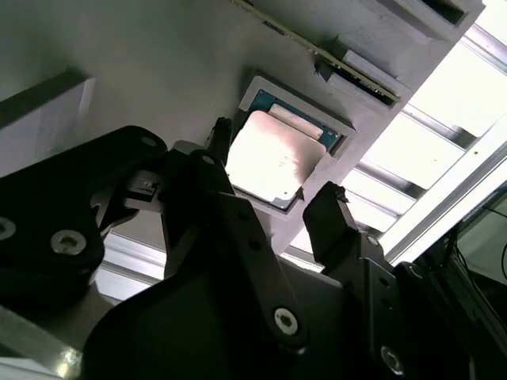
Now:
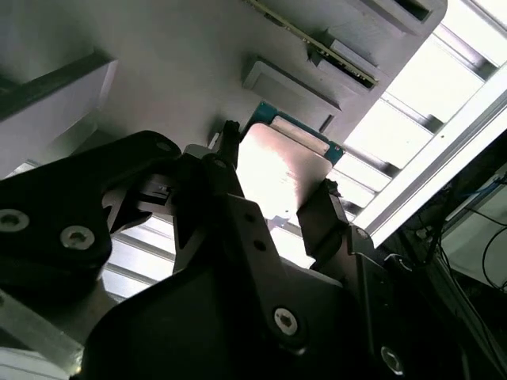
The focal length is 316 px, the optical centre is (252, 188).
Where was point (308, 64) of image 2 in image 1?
[316, 78]
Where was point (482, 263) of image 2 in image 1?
[501, 262]
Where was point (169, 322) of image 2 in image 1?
on the gripper
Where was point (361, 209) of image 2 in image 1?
[382, 233]
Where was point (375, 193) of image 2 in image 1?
[398, 216]
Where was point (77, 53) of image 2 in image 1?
[49, 73]
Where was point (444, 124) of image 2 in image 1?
[477, 139]
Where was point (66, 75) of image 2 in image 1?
[28, 105]
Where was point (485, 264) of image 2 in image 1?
[504, 264]
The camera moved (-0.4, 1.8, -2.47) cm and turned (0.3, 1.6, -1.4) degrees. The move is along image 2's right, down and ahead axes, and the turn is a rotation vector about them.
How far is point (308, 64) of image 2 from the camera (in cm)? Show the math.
In image 1: (316, 78)
Lens distortion: small
Without the rotation = (316, 78) rotated by (-0.3, -1.6, 1.4) degrees = (309, 82)
Parallax in y = 82 - 64 = 18 px
Pixels from centre = 82 - 188 = -106 px
Depth = (focal length * move down - pixels from centre * move ahead) / parallax = (316 * 1.8 - (-106) * (-2.47)) / 18 = (568.8 - 261.82) / 18 = 306.98 / 18 = 17.1 cm
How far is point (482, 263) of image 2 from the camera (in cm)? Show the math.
In image 1: (501, 262)
Lens distortion: small
Without the rotation = (501, 262) rotated by (-0.3, -1.6, 1.4) degrees = (485, 268)
Parallax in y = 268 - 263 = 5 px, too small to triangulate
Depth: about 126.4 cm
